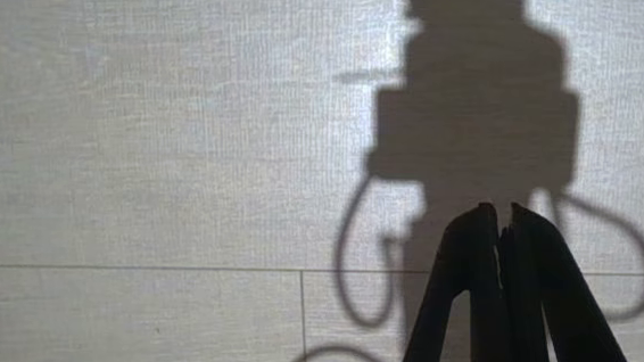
So how far away from us is the spot at (72, 68) in this picture? Answer in a sentence.
Answer: It's about 529 millimeters away.
Depth estimate for the spot at (52, 207), please. Tell me briefly.
Answer: Estimated at 549 millimeters.
How far off is the spot at (574, 2) from whoever took this picture? Answer in a sentence.
Answer: It's about 465 millimeters away.
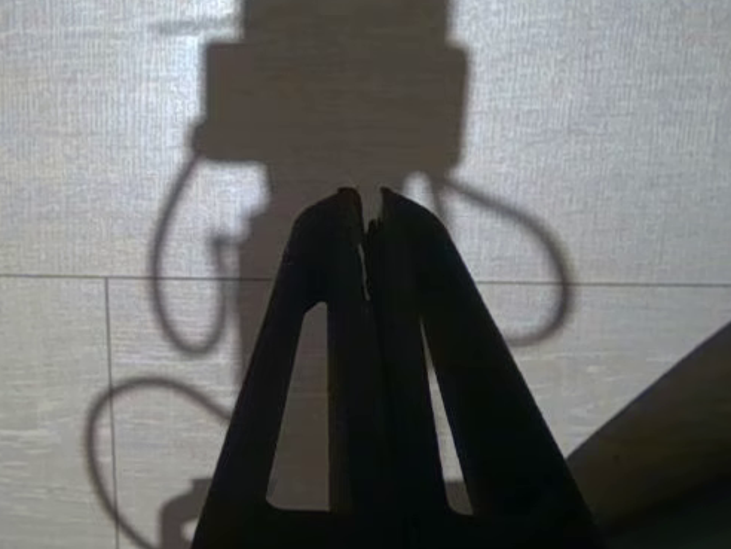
So how far away from us is the spot at (483, 148) in this picture? Answer in a sentence.
Answer: It's about 505 millimeters away.
Depth estimate for the spot at (190, 341), please. Tell me briefly.
Answer: Estimated at 523 millimeters.
How far off is the spot at (217, 203) from whoever took this picture? Answer in a sentence.
Answer: It's about 503 millimeters away.
